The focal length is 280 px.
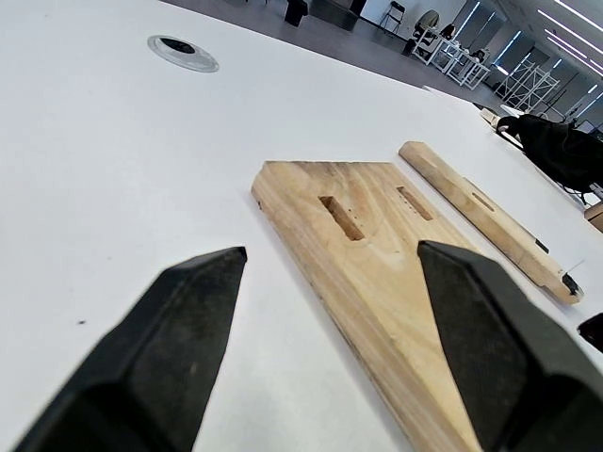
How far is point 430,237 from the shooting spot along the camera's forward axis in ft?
0.75

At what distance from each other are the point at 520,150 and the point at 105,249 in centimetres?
108.7

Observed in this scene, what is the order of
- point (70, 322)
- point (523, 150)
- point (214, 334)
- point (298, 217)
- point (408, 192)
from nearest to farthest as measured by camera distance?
1. point (214, 334)
2. point (70, 322)
3. point (298, 217)
4. point (408, 192)
5. point (523, 150)

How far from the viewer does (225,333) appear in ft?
0.27

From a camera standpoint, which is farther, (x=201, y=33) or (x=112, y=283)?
(x=201, y=33)

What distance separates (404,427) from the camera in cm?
14.0

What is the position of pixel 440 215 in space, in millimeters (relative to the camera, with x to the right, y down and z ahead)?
(117, -24, 266)

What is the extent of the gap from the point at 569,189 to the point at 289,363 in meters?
1.01

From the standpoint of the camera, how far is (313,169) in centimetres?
21.1

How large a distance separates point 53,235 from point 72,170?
4.6 cm

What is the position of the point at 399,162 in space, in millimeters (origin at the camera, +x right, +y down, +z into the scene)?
(116, -106, 388)

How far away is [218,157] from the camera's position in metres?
0.22

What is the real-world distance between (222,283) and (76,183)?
5.06 inches

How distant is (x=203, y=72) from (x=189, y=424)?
12.83 inches

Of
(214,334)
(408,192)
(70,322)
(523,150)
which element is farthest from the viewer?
(523,150)

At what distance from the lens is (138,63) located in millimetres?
250

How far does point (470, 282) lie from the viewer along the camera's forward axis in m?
0.07

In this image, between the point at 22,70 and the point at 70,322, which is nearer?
the point at 70,322

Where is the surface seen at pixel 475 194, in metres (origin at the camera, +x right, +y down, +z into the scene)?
(0.207, -0.059, 0.369)

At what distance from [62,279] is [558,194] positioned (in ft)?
3.15

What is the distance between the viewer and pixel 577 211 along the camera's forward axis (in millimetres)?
733

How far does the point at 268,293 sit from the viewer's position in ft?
0.52
